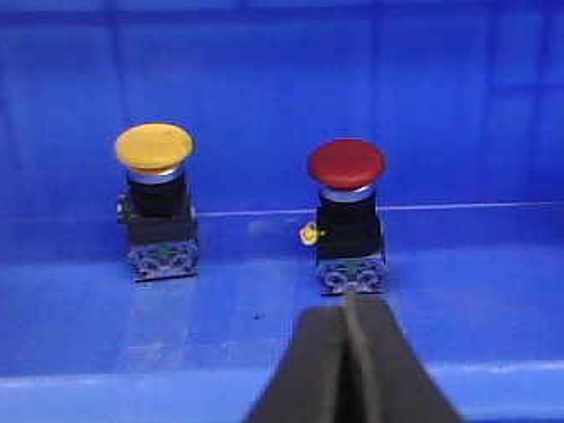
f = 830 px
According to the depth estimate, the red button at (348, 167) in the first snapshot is 38.6 centimeters from the camera.
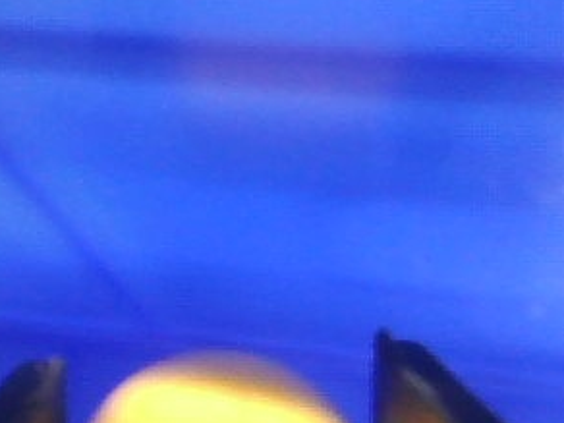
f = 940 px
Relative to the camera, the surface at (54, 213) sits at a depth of 12.4 centimeters.
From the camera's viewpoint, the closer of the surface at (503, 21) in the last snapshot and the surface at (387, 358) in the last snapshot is the surface at (503, 21) in the last snapshot.
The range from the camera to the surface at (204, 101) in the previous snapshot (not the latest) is 44.6 centimeters.
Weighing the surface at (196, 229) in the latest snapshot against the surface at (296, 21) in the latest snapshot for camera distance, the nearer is the surface at (296, 21) in the latest snapshot.
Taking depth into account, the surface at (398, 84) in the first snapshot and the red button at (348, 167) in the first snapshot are 7.6 centimeters apart.
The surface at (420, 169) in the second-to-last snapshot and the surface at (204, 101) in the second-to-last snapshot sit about 12.5 centimeters from each other.
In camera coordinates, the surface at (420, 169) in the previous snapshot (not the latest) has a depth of 46.2 centimeters.
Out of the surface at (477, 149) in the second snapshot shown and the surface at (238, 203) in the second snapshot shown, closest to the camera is the surface at (477, 149) in the second snapshot shown.
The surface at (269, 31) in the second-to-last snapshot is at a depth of 42.4 centimeters.
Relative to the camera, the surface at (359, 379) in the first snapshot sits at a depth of 9.3 centimeters.
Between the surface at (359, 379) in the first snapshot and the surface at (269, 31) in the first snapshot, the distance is 34.9 centimeters.
